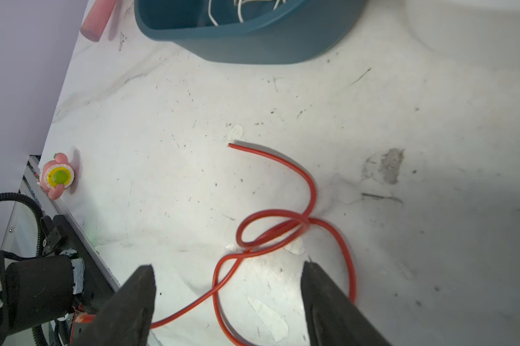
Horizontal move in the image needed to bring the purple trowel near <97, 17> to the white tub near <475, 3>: right.
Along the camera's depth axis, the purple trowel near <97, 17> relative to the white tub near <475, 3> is farther.
